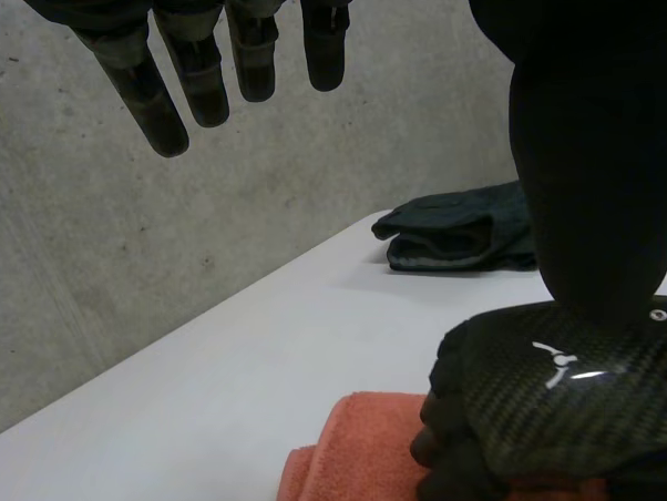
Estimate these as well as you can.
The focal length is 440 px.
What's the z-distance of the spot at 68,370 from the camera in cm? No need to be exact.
61 centimeters.
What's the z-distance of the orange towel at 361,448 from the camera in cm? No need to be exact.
29 centimeters.
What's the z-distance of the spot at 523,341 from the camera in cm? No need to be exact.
19 centimeters.
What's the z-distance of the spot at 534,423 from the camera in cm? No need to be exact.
17 centimeters.
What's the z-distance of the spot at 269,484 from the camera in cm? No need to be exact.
34 centimeters.
